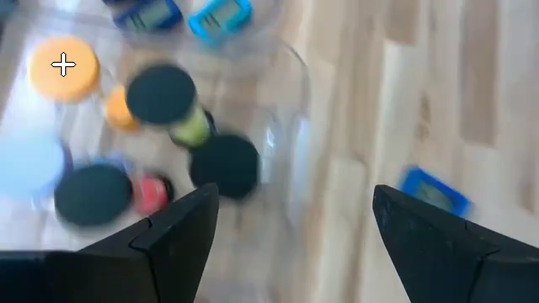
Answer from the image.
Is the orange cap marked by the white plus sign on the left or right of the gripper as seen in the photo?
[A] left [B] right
A
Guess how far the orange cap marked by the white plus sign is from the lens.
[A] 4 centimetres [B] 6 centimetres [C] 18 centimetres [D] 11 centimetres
C
